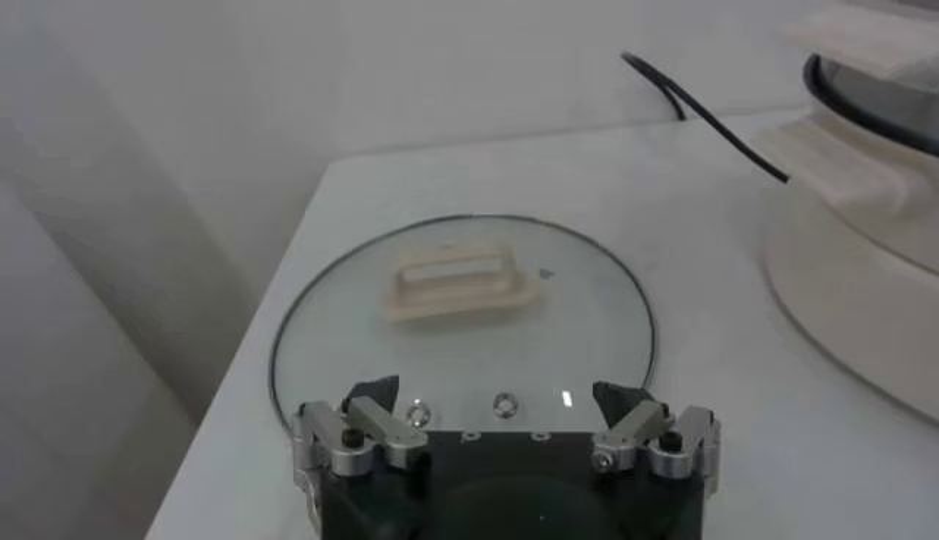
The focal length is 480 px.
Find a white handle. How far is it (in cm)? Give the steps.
Location: (458, 283)
Edge pixels: (389, 288), (524, 272)
Size in pixels = √((524 − 389)² + (288 − 272)²) = 136 px
Physical size ≈ 9.5 cm
Depth = focal length × physical size / size in pixels = 480 × 9.5 / 136 = 33.5 cm
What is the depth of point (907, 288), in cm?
24.3
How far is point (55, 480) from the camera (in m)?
0.497
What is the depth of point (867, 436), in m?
0.263
